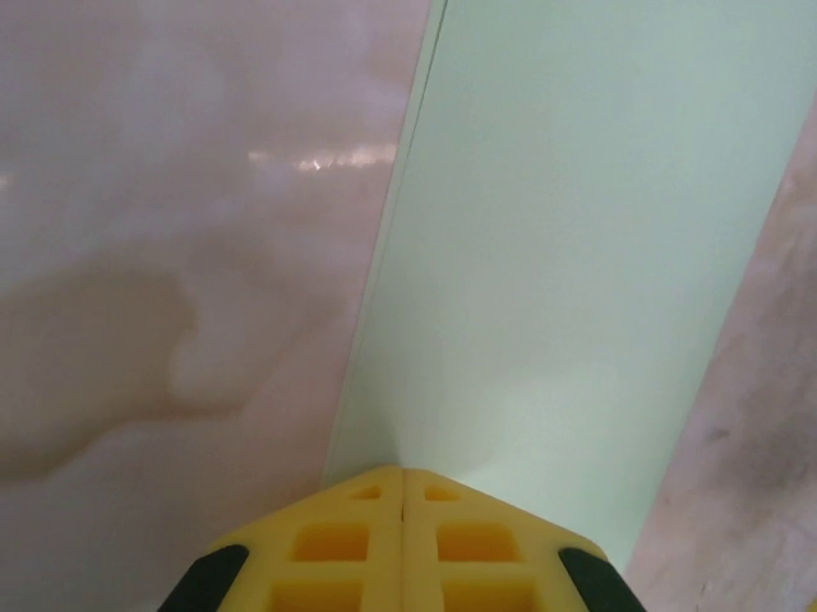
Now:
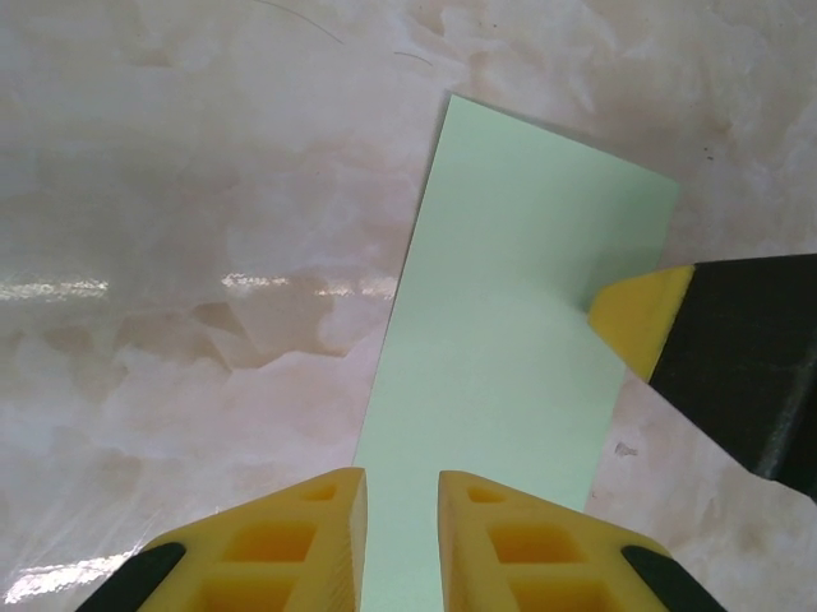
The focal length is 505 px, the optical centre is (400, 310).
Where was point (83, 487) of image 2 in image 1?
out of view
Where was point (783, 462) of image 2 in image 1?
moved
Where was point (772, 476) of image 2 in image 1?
moved
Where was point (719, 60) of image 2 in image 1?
out of view
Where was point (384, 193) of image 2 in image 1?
[286, 33]
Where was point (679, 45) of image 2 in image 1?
out of view
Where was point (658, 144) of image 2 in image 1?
out of view
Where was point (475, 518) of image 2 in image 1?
on the gripper
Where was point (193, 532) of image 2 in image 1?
on the gripper
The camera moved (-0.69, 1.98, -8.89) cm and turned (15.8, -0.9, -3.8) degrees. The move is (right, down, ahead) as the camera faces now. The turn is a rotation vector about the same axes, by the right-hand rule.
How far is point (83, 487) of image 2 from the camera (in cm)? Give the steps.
In image 1: out of view, so can't triangulate
Depth: about 13.2 cm
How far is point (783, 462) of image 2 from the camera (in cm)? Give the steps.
In image 1: it moved, so can't triangulate
Depth: about 11.2 cm
